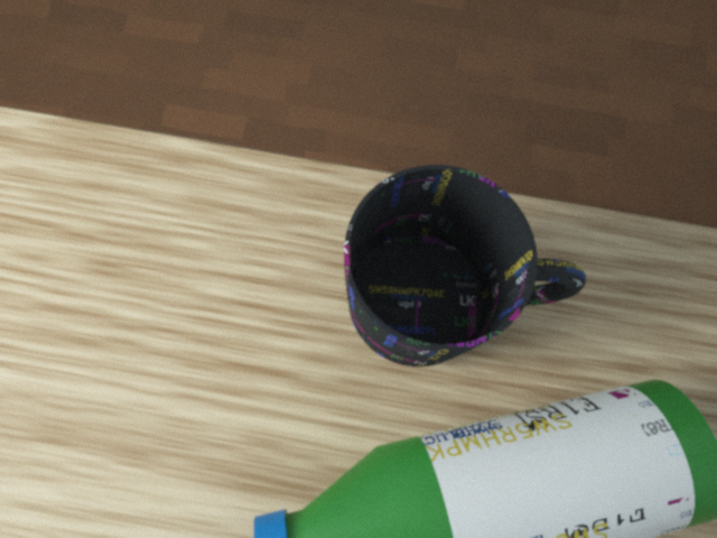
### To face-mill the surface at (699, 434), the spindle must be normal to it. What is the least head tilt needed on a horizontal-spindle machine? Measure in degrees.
77 degrees

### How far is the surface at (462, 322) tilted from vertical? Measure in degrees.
90 degrees

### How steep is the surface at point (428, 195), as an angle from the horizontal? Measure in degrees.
88 degrees

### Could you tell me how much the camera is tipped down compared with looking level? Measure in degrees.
73 degrees

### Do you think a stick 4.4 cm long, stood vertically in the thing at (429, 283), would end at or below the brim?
Yes

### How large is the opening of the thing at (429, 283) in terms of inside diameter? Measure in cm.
7.5 cm

